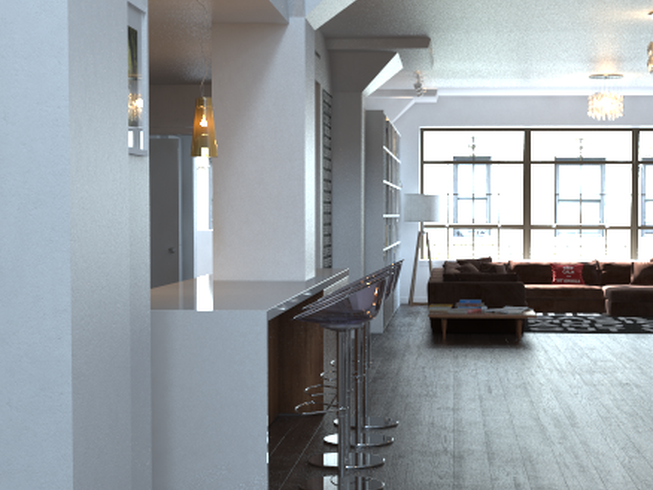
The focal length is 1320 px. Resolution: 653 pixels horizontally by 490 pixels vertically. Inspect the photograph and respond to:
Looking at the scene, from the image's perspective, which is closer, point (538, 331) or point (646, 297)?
point (538, 331)

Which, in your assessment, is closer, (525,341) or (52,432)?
(52,432)

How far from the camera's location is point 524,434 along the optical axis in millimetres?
7689

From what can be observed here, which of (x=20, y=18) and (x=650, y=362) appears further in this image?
(x=650, y=362)

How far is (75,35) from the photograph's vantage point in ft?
11.1

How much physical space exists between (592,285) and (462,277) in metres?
3.99

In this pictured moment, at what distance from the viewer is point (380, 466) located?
671 centimetres

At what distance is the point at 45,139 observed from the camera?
332 cm

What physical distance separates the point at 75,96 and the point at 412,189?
52.0 feet

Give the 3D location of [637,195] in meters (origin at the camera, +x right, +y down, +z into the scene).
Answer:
(4.53, -0.72, 19.11)

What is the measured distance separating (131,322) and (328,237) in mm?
8838

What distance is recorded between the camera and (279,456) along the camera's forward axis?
7.01m

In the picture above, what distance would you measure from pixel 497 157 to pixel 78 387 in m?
16.3

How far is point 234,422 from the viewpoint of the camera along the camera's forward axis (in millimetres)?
5902

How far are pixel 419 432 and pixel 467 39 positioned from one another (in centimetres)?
605

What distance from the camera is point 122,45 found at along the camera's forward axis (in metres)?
3.85

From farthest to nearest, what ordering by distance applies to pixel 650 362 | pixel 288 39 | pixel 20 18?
pixel 650 362, pixel 288 39, pixel 20 18

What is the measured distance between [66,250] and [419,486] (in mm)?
3293

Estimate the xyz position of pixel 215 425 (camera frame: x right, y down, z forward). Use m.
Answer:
(-0.49, 0.81, 5.91)

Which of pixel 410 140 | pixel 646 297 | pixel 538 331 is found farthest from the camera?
pixel 410 140

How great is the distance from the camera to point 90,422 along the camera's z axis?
350 cm

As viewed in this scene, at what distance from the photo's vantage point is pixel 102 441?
11.9 ft

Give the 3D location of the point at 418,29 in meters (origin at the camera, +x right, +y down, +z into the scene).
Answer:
(0.85, -1.98, 12.19)
